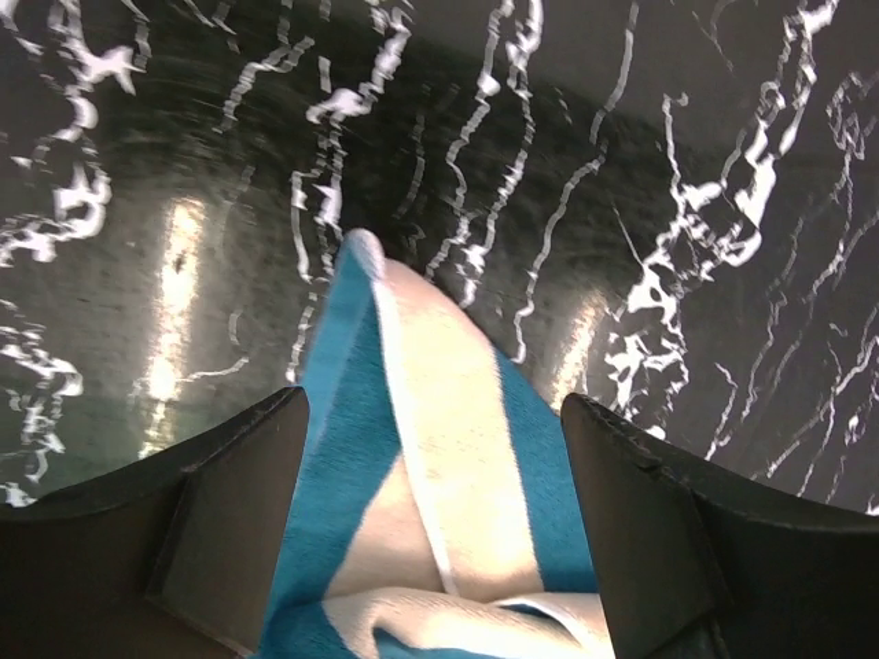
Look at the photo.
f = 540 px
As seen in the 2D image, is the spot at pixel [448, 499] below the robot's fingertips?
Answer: yes
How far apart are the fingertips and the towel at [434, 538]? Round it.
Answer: 15 cm
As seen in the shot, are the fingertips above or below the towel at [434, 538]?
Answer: above
